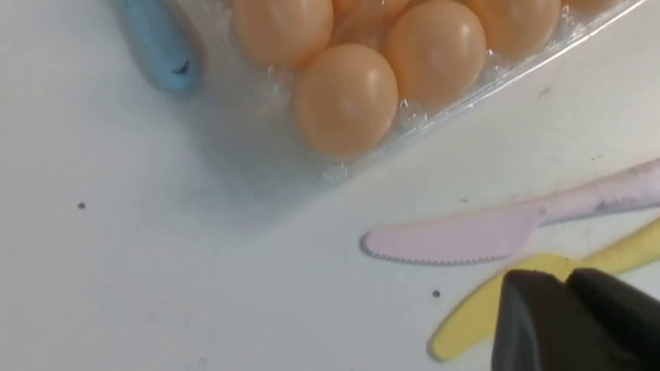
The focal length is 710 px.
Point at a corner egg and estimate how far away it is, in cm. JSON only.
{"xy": [345, 99], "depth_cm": 28.3}
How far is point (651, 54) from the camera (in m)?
0.37
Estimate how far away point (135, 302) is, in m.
0.31
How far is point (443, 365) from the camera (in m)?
0.31
